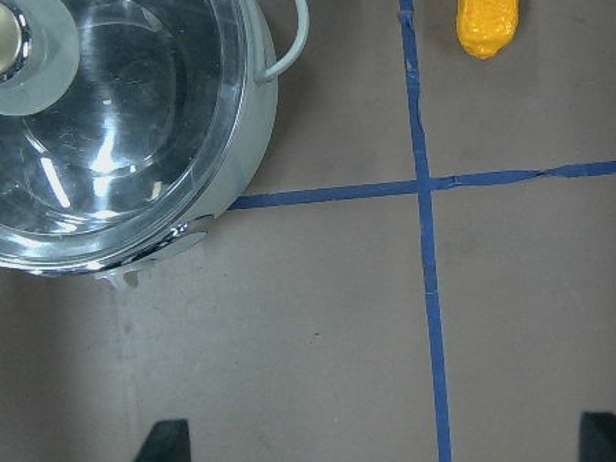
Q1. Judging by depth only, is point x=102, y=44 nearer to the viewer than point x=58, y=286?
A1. Yes

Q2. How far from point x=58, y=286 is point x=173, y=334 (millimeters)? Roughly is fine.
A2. 100 mm

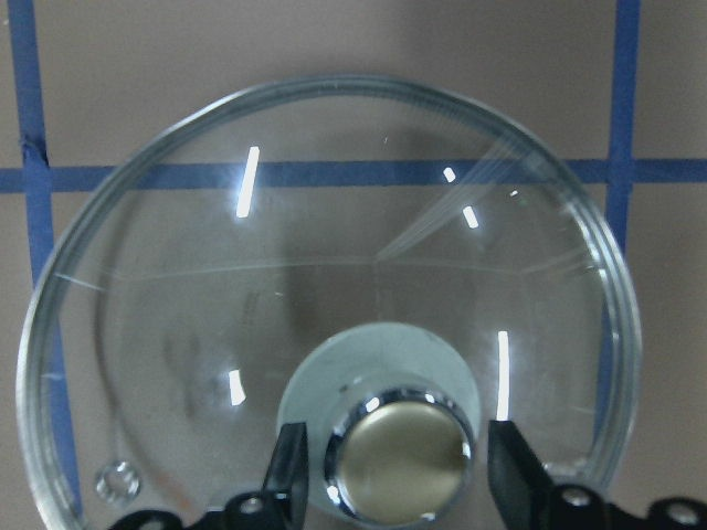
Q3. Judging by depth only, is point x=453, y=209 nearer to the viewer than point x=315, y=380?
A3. No

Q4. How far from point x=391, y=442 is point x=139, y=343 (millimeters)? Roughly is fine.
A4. 123 mm

